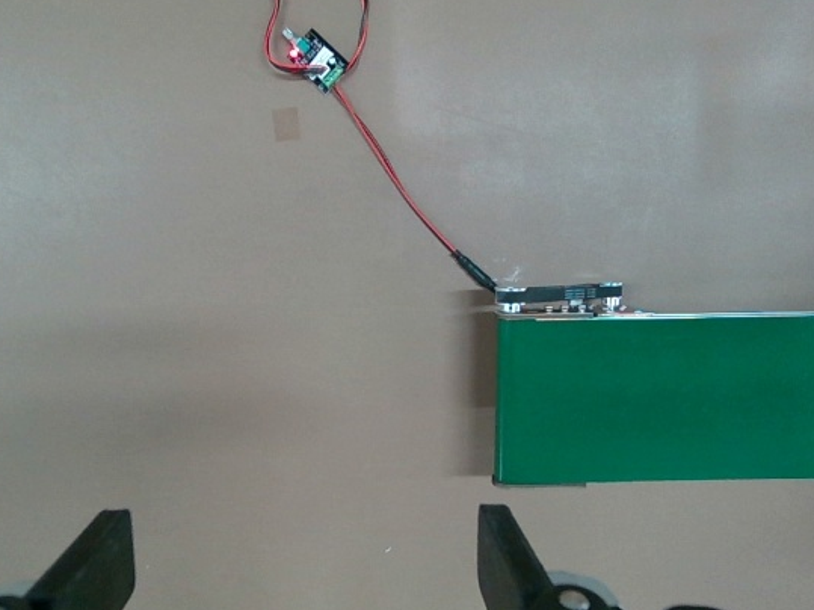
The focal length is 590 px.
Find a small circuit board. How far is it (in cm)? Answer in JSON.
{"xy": [308, 50], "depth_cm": 53.0}
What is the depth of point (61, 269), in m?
0.567
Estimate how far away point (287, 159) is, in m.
0.551
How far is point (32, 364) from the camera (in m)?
0.579
